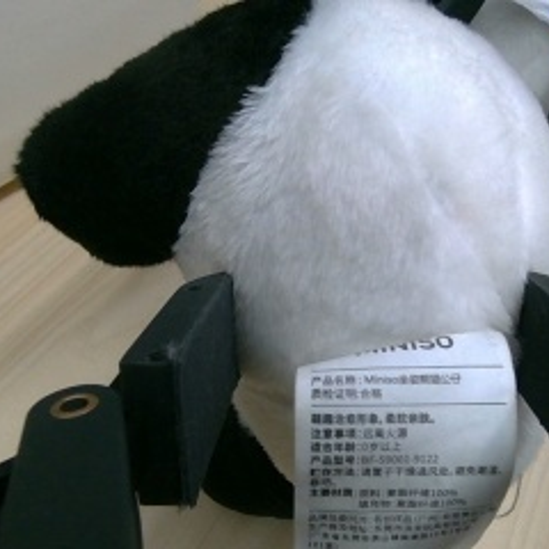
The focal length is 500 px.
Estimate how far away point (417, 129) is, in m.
0.088
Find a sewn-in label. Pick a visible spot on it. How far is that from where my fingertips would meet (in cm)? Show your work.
Where the fingertips would meet: at (377, 303), depth ≈ 11.2 cm
Sewn-in label: at (403, 431), depth ≈ 7.6 cm
Ahead = object depth - fingertip depth = 7.6 - 11.2 = -3.6 cm
Right of the fingertips ≈ 0.1 cm
Down from the fingertips ≈ 1.8 cm
Total distance = √(ahead² + right² + down²) = √((-3.6)² + 0.1² + 1.8²) = 4.0 cm
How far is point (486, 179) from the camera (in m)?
0.090
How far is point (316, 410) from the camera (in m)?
0.078
